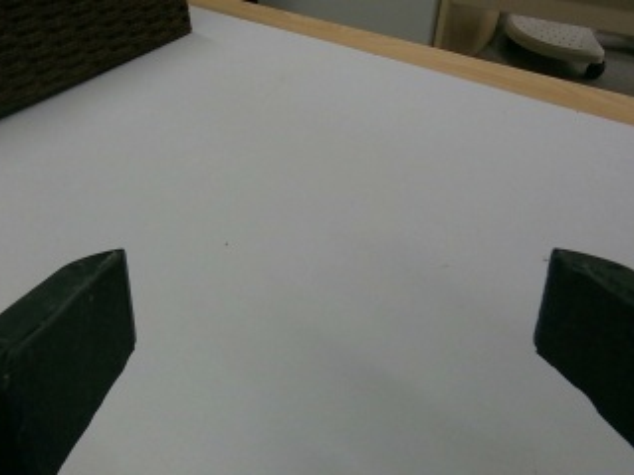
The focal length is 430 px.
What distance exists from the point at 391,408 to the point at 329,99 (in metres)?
0.28

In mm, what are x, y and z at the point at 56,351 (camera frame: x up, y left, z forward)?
(-18, 41, 65)

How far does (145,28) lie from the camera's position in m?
0.46

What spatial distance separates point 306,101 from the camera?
389mm

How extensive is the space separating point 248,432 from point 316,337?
5.7 centimetres

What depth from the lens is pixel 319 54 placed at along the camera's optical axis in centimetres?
45.7

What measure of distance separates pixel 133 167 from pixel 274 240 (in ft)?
0.46

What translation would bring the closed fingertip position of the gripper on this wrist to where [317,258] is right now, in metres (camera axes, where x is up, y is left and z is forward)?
(-0.006, 0.003, 0.148)

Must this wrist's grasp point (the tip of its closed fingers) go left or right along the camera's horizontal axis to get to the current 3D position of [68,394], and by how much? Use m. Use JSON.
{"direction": "left", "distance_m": 0.044}

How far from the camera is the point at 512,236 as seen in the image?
27.0cm

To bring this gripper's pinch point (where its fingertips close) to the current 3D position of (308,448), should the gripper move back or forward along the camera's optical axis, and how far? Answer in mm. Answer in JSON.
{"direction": "forward", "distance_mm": 73}

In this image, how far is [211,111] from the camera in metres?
0.38

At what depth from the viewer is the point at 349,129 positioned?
1.171 feet

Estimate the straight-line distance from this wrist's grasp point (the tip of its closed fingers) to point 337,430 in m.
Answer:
0.11

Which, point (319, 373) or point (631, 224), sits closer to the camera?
point (319, 373)

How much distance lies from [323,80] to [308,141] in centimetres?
10.5

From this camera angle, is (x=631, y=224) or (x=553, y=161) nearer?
(x=631, y=224)

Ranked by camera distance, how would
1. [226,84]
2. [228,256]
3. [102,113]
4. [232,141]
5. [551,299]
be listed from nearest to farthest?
[551,299], [228,256], [232,141], [102,113], [226,84]

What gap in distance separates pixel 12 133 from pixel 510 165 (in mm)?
414

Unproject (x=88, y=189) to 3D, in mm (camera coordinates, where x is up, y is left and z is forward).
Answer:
(36, 170, 310)

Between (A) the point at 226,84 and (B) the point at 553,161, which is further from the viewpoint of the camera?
(A) the point at 226,84

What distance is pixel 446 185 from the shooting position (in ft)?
1.00

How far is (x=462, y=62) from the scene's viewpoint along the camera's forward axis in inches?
18.48

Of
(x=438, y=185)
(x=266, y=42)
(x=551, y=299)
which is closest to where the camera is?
(x=551, y=299)

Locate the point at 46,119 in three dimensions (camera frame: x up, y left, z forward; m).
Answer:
(0.109, 0.249, 0.381)

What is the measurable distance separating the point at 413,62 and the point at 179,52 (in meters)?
0.26

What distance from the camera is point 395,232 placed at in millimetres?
274
